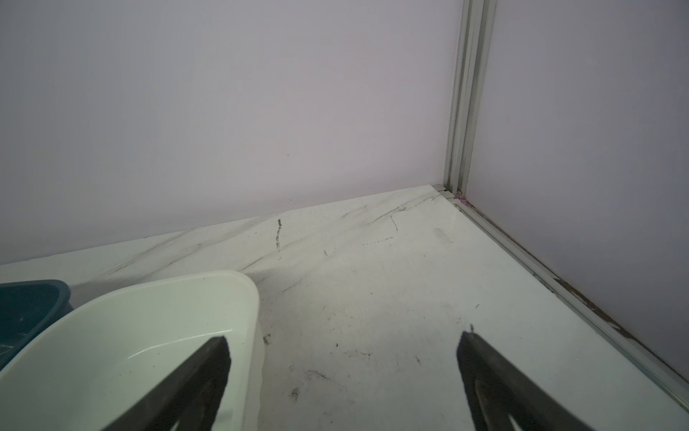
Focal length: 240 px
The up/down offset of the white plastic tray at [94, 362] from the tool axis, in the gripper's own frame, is 108 mm down.
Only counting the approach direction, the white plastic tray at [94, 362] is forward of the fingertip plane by 64 mm.
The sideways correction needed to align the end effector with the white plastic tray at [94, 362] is 200 mm to the left.
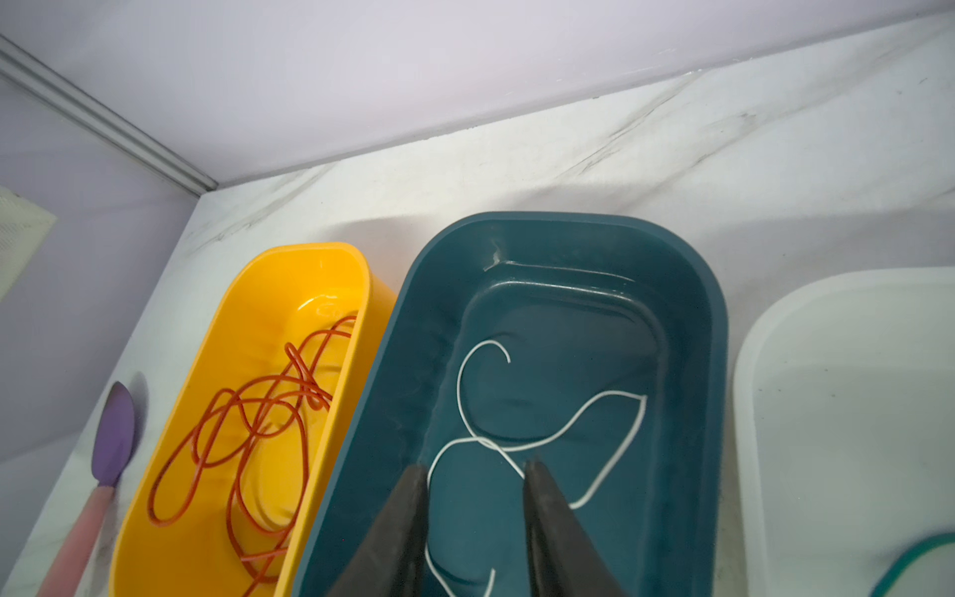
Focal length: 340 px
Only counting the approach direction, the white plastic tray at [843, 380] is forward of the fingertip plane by 58 mm.
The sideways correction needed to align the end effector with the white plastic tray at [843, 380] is 176 mm to the right.
